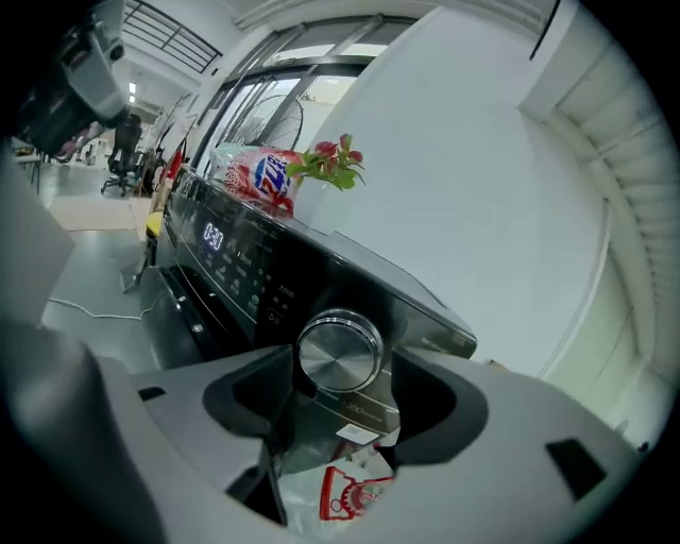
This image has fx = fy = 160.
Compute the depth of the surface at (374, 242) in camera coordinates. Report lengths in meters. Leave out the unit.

0.842

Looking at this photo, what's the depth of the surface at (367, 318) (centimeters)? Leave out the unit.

11.8

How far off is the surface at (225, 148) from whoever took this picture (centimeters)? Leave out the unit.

26.1

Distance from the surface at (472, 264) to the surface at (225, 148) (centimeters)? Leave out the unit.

106.7

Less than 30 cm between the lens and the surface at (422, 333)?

yes

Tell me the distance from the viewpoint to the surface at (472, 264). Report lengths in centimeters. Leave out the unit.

69.5

